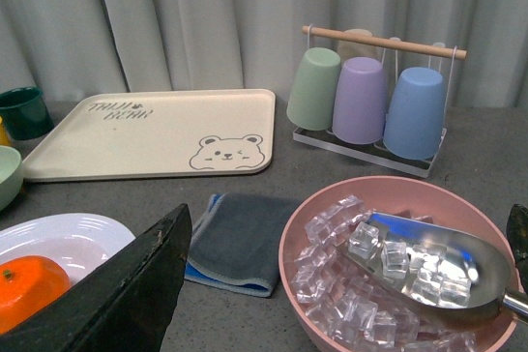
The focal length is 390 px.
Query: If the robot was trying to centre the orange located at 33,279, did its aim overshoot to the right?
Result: yes
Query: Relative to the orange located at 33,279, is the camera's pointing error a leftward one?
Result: no
